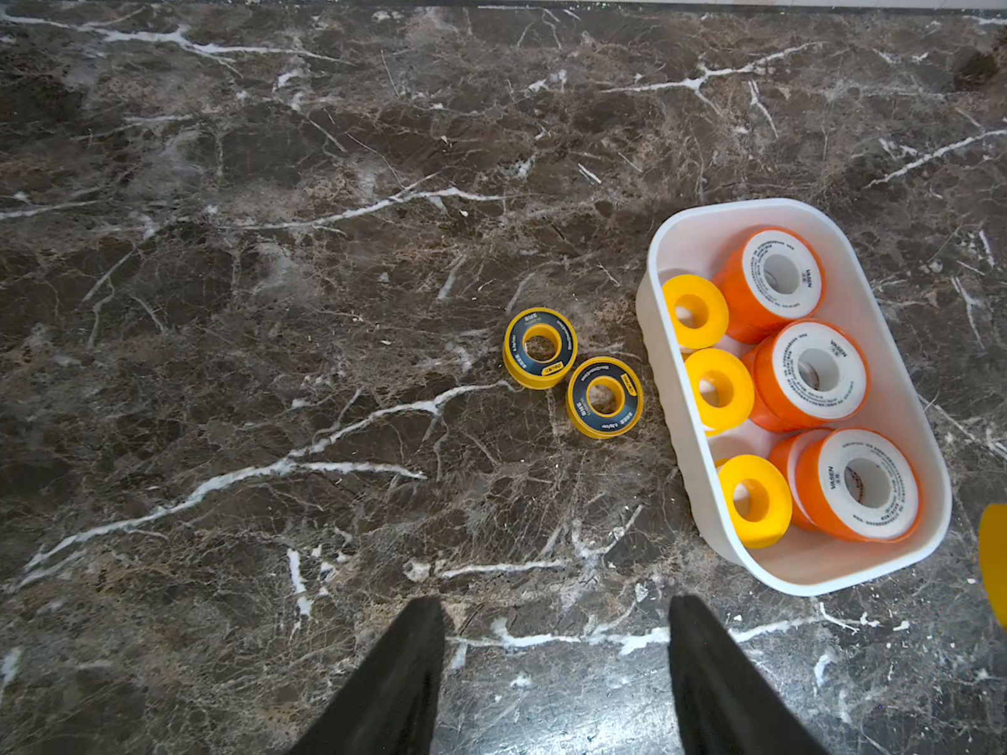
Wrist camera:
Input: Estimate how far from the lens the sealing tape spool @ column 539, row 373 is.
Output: Looks like 30.6 cm.
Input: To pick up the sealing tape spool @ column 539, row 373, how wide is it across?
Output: The sealing tape spool @ column 539, row 373: about 5.8 cm.
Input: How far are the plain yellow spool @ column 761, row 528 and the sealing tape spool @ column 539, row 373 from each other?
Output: My estimate is 18.2 cm.
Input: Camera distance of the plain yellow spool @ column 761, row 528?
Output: 28.8 cm from the camera.
